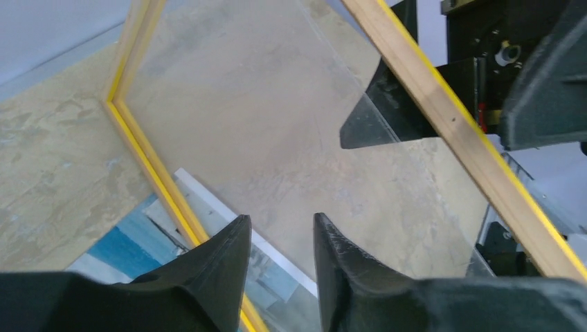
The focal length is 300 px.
Taking depth into account, the point at (71,111) and the point at (205,281) are 16.9 in apart.
The direct distance between the point at (3,156) and the point at (151,202) works out to 6.6 in.
Depth-wise, the point at (86,130) exceeds the point at (205,281) by 12.4 in.
